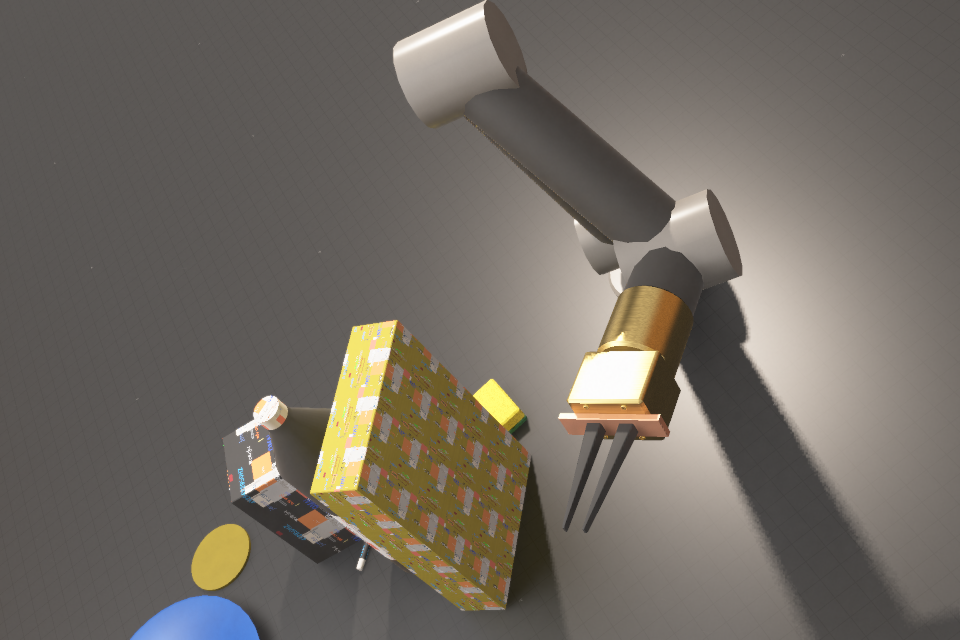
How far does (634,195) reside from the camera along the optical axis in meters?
1.152

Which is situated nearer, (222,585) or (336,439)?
(336,439)

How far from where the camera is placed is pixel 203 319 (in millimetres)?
1968

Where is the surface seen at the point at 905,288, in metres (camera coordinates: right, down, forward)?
(0.447, -0.033, 1.412)

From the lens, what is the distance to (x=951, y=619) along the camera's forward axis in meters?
1.203

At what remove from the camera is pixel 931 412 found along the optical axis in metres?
1.321

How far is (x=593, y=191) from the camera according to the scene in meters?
1.152

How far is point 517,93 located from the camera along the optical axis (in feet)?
3.749

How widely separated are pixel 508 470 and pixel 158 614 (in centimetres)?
50.3

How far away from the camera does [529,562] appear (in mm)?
1458

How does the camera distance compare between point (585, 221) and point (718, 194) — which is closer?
point (585, 221)

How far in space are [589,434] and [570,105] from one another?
843mm

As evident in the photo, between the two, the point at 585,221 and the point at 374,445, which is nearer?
the point at 374,445

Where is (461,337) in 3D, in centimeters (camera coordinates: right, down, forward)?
(-2.3, 2.2, 169.1)

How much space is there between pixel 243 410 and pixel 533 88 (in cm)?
82.5

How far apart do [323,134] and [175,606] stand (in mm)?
774

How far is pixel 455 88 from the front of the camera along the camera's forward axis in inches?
44.79
